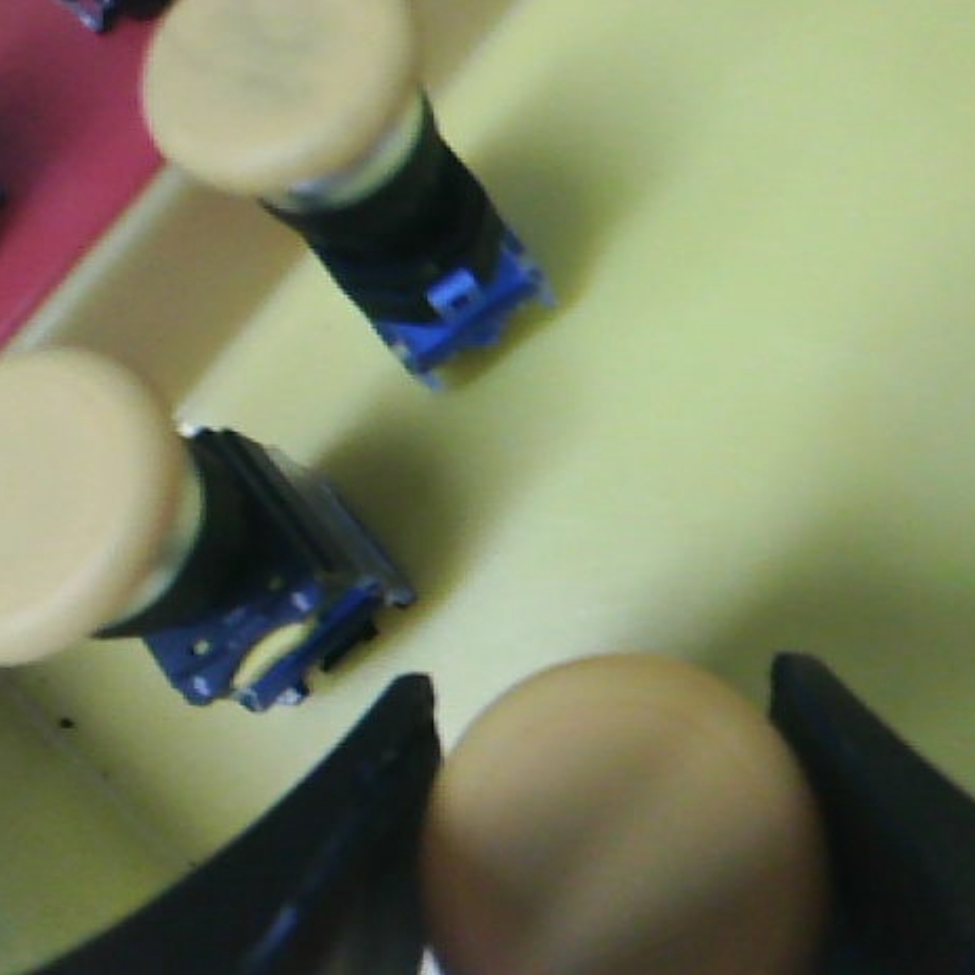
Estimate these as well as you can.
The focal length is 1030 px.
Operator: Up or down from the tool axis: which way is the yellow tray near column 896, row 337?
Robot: Up.
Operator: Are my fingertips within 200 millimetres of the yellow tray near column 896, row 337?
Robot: Yes.
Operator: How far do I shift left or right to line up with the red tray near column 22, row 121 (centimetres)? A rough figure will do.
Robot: 13 centimetres left.
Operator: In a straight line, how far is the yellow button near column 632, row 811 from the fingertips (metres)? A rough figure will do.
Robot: 0.03 metres.
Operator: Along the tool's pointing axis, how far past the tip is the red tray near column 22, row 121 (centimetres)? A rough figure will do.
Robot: 15 centimetres.
